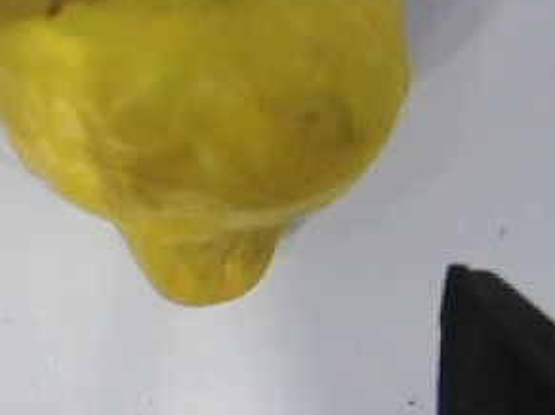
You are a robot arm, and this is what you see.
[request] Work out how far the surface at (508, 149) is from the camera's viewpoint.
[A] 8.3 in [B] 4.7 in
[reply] A
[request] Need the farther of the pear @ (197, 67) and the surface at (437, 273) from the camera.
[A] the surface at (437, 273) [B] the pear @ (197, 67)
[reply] A
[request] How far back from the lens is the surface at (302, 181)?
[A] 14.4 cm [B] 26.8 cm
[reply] A
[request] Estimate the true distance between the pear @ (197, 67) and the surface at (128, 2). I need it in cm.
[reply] 1.4 cm
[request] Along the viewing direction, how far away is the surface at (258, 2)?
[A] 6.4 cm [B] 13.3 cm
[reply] B
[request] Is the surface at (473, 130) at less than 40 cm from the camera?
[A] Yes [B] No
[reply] A
